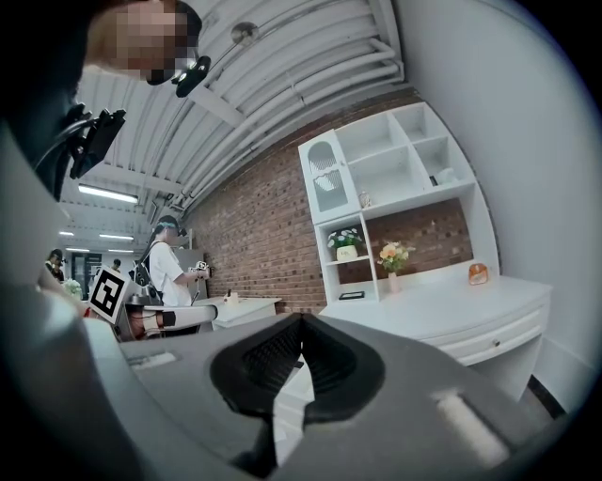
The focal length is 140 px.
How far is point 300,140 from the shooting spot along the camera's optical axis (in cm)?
141.5

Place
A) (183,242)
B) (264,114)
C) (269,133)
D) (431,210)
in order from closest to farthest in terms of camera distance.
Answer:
(431,210) → (264,114) → (269,133) → (183,242)

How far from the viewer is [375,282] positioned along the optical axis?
68.3 cm

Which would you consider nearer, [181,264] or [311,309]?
[311,309]

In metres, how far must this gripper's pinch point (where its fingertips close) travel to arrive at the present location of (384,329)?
0.50

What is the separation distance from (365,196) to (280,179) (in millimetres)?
981

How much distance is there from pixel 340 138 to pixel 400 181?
0.55m

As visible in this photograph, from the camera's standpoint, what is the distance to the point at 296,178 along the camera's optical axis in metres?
1.38

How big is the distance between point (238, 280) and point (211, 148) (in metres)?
2.06

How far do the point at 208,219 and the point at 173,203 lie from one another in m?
1.11

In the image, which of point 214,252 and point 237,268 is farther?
point 214,252

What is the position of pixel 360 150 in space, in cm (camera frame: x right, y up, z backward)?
(47.9, 72.9, -99.3)

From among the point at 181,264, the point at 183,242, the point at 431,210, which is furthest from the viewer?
the point at 183,242

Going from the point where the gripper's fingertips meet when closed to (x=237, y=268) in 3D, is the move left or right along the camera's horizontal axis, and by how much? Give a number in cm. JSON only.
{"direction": "left", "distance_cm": 81.2}

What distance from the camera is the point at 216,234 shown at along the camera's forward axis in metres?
2.01

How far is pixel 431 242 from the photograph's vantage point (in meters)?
0.79

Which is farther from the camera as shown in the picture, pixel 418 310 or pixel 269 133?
pixel 269 133

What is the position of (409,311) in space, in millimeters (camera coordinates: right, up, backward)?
(445, -294, -467)

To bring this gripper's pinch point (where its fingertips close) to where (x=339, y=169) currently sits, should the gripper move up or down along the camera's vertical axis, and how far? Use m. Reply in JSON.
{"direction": "up", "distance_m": 0.500}

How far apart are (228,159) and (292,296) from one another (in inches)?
74.35

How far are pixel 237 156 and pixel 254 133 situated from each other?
1.685ft

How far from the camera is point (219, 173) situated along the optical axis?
189.5 centimetres

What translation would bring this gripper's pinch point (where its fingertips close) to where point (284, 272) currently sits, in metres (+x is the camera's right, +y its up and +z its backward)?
(-0.160, -0.265, -1.246)

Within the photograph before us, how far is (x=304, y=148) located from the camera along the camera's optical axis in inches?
38.21

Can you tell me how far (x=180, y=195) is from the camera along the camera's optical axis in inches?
81.60

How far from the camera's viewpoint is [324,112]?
1.28 m

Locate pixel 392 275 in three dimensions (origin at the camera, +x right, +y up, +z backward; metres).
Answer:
(0.543, -0.212, -0.751)
